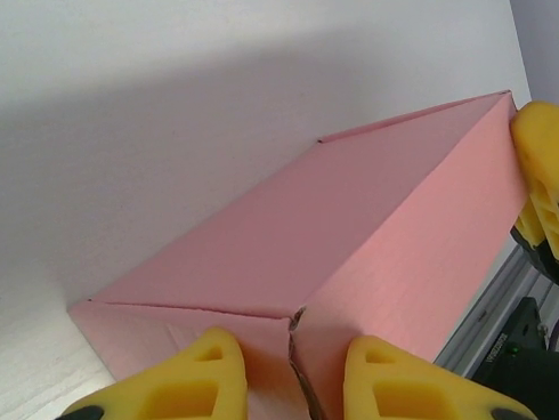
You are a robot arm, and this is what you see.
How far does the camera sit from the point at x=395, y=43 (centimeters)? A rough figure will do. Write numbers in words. Thirty centimetres
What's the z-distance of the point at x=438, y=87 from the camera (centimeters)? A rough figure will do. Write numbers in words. Thirty-four centimetres
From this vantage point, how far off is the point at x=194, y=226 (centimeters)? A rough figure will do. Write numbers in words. Eighteen centimetres
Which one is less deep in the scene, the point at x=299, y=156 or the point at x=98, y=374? The point at x=98, y=374
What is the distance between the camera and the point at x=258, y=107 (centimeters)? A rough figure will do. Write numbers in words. Twenty-one centimetres
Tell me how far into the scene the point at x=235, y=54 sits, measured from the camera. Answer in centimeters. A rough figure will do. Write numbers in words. Twenty centimetres
